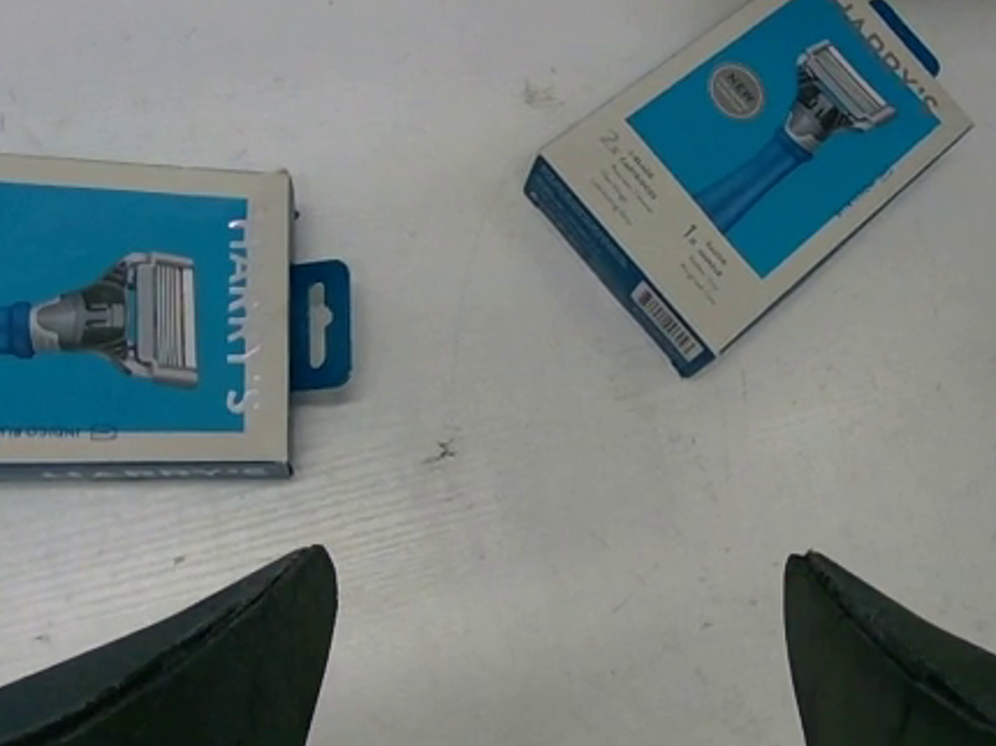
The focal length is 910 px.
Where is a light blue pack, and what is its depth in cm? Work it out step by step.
Location: (70, 318)
Opposite edges: (70, 477), (75, 162)
Size in the image = √((75 - 70)² + (477 - 162)²) = 315 px
Real size ≈ 11.3 cm
Depth = focal length · real size / size in the image = 910 · 11.3 / 315 = 32.6 cm
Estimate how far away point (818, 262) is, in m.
0.401
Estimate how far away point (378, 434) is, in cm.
36.5
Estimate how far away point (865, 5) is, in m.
0.430
